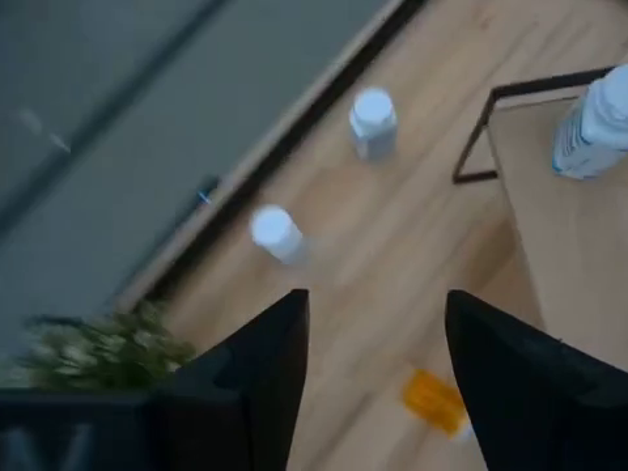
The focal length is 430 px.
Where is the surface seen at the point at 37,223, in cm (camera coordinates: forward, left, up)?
(152.1, 95.0, 4.2)

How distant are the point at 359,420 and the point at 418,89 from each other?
1.288 ft

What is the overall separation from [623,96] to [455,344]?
242 mm

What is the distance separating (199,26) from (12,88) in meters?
0.744

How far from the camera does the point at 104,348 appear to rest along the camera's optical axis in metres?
0.304

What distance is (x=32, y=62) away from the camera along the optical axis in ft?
5.601

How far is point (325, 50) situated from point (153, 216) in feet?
2.804

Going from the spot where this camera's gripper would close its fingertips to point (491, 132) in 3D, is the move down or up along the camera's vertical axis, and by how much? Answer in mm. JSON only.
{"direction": "up", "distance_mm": 105}

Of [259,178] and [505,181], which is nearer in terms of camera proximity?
[505,181]

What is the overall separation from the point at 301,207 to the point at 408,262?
0.459 ft

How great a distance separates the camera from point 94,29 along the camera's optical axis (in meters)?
1.717

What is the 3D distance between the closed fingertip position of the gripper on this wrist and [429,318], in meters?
0.361

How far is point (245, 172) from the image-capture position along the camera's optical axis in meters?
0.510

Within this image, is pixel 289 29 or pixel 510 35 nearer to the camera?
pixel 510 35

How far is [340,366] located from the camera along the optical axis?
448mm

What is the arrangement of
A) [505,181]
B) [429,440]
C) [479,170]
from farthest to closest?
1. [479,170]
2. [429,440]
3. [505,181]

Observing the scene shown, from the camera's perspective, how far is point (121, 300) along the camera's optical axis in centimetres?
49.4

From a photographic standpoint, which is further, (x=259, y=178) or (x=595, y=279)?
(x=259, y=178)

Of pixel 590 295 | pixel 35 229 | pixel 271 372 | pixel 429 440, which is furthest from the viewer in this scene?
pixel 35 229

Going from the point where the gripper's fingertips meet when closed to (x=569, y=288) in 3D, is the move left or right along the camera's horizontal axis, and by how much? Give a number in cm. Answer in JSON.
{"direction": "right", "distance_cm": 17.1}

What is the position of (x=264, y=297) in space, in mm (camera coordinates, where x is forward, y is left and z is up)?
(479, 54, -70)

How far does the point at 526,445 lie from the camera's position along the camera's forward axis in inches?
2.68

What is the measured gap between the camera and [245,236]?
1.646ft

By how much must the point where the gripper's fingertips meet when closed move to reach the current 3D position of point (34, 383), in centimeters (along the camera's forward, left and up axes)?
(17.0, 19.5, -7.4)

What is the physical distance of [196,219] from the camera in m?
0.502

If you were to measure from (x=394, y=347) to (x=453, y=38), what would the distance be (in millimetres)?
395

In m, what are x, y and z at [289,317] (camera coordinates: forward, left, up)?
(0.087, 0.005, -0.017)
